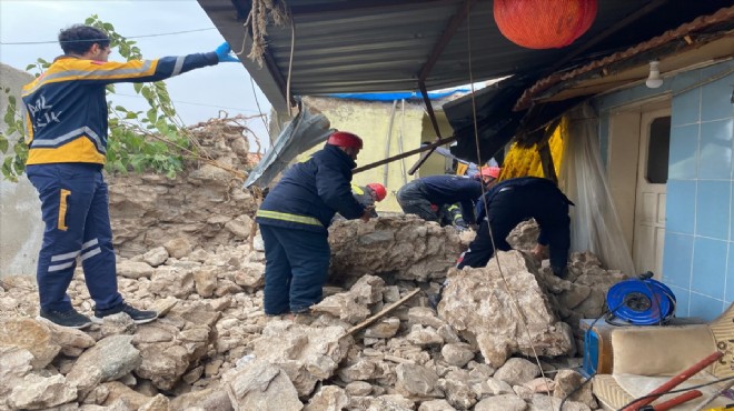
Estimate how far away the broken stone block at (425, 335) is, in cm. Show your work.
Edge pixels: (406, 335), (444, 342)
Actual size ≈ 25.0 cm
Apparent size = √((444 - 406)² + (342 - 335)²) = 39 px
Focal length ≈ 530 px
Distance = focal length · actual size / apparent size = 530 · 25.0 / 39 = 339.7 cm
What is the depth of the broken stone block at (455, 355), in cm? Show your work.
Edge pixels: (440, 354), (474, 354)
Actual size ≈ 21.0 cm
Apparent size = 474 - 440 = 34 px
Distance = focal length · actual size / apparent size = 530 · 21.0 / 34 = 327.4 cm
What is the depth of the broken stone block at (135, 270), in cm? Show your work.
Edge pixels: (116, 265), (154, 270)
Actual size ≈ 38.1 cm
Apparent size = √((154 - 116)² + (270 - 265)²) = 38 px
Distance = focal length · actual size / apparent size = 530 · 38.1 / 38 = 531.4 cm
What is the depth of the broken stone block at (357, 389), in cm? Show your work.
Edge pixels: (344, 388), (373, 388)
Actual size ≈ 15.3 cm
Apparent size = 373 - 344 = 29 px
Distance = focal length · actual size / apparent size = 530 · 15.3 / 29 = 279.6 cm
